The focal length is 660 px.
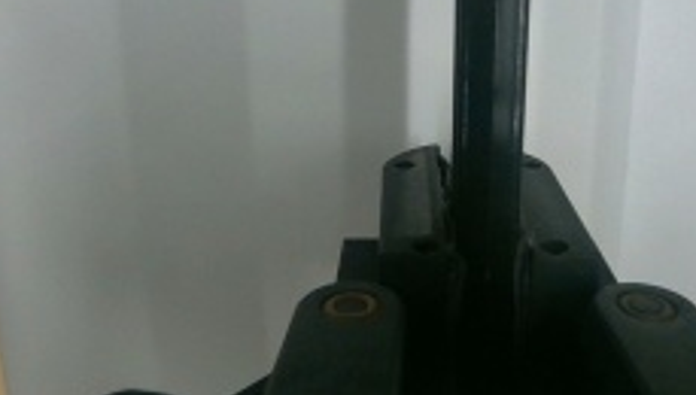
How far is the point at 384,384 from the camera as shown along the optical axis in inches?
2.45

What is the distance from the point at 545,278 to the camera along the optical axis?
0.256 ft

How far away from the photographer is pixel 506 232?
0.084 metres

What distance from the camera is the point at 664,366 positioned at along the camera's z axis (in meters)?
0.062

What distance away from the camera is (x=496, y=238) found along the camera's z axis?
0.084 m

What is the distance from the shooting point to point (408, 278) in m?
0.080

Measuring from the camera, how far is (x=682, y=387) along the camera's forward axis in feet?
0.192

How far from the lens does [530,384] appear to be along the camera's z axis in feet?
0.268

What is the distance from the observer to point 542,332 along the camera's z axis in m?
0.080
